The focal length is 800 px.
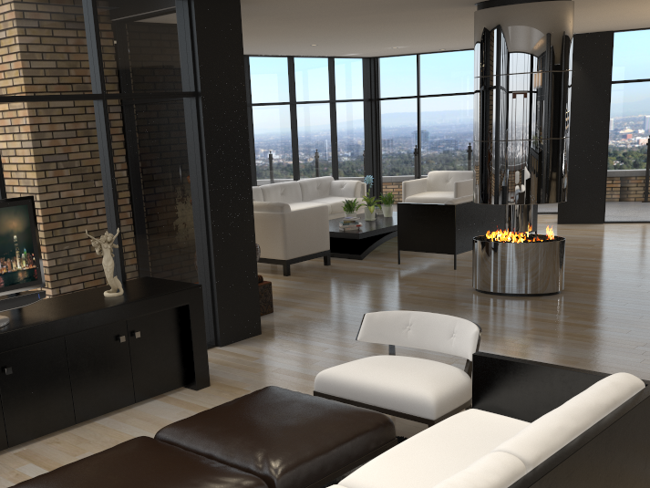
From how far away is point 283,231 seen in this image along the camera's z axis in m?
9.47

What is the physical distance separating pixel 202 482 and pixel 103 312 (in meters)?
2.15

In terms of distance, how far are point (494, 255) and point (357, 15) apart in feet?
8.85

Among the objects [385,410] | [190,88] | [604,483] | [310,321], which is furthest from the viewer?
[310,321]

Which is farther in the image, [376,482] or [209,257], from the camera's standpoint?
[209,257]

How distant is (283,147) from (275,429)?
977 cm

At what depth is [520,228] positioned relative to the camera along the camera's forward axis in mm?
7923

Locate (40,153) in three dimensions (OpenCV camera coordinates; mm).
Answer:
(-1906, -603, 5387)

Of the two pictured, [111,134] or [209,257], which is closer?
[111,134]

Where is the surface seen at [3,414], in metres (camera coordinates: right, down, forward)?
(-1.87, 0.98, 4.50)

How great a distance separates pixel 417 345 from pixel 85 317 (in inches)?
78.8

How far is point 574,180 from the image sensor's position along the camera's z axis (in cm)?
1253

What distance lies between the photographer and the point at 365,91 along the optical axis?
14468mm

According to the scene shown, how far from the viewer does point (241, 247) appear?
6.73 meters

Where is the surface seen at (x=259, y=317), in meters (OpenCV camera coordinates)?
(-0.57, 0.64, 6.94)

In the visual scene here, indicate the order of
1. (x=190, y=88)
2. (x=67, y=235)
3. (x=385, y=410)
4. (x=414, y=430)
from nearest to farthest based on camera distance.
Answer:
(x=385, y=410), (x=414, y=430), (x=67, y=235), (x=190, y=88)

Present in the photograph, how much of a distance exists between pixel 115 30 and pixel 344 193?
7.54 metres

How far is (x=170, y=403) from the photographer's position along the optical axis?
5286mm

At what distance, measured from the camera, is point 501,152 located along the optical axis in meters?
7.83

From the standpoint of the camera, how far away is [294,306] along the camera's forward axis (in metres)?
8.00

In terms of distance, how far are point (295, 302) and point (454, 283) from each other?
178 centimetres

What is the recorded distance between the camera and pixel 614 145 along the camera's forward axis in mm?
12402

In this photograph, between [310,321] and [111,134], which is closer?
[111,134]
